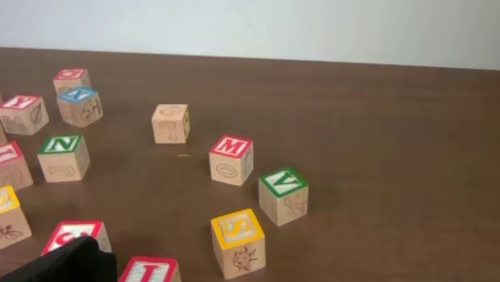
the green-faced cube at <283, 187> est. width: 4.2 centimetres
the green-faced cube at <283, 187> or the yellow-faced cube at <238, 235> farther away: The green-faced cube
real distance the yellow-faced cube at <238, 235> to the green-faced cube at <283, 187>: 5.8 centimetres
